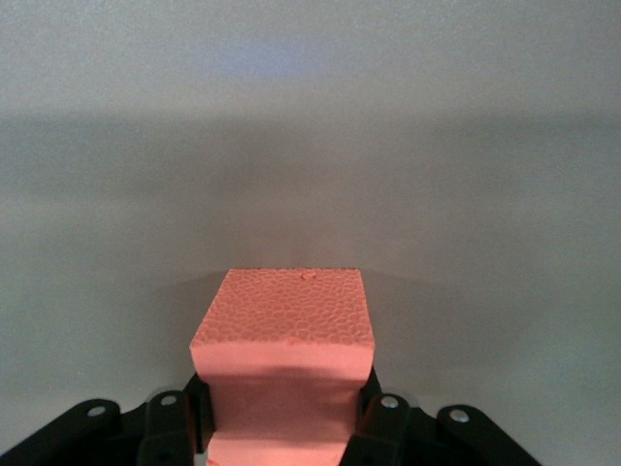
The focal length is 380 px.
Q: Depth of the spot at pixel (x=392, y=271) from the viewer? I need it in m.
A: 0.171 metres
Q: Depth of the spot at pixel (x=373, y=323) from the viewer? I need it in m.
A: 0.183 metres
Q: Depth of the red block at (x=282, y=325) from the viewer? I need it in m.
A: 0.131 metres
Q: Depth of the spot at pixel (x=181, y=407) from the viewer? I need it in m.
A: 0.111 metres
